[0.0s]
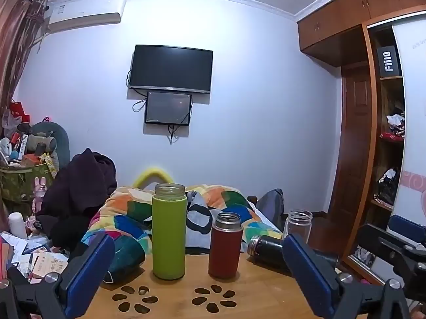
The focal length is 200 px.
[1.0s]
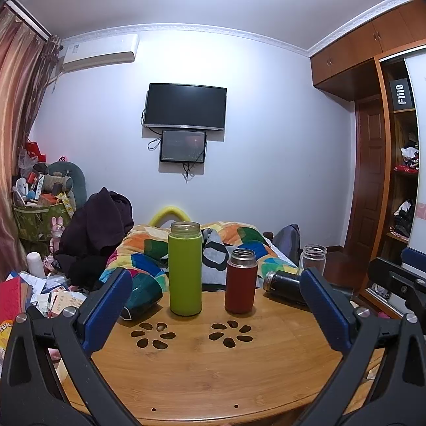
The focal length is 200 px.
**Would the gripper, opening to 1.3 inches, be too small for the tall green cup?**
yes

